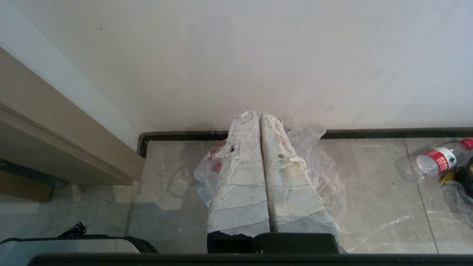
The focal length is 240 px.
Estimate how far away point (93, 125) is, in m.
0.519
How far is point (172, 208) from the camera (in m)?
0.689
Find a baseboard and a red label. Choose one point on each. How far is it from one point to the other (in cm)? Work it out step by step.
Baseboard: pixel (441, 132), depth ≈ 71.9 cm
Red label: pixel (434, 153), depth ≈ 66.3 cm
Gap in the image plane ≈ 9.1 cm
Depth gap = 71.9 - 66.3 = 5.6 cm
Straight-line distance = √(gap in the image plane² + depth gap²) = √(9.1² + 5.6²) = 10.7 cm
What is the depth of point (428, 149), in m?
0.716
